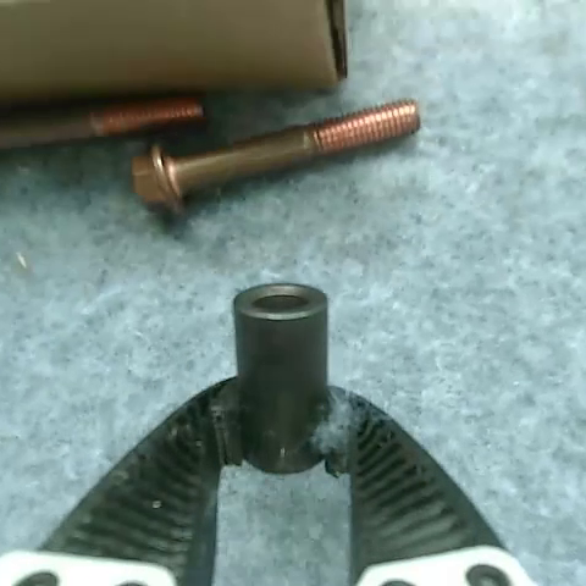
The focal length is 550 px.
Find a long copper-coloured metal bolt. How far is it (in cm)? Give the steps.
Location: (164, 180)
Edge pixels: (134, 185), (410, 134)
Apparent size = √((410 − 134)² + (185 − 134)²) = 281 px
Physical size ≈ 7.3 cm
Depth = focal length × physical size / apparent size = 550 × 7.3 / 281 = 14.3 cm
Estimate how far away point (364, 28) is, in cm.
14.9
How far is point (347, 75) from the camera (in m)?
0.148
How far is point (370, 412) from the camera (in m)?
0.115
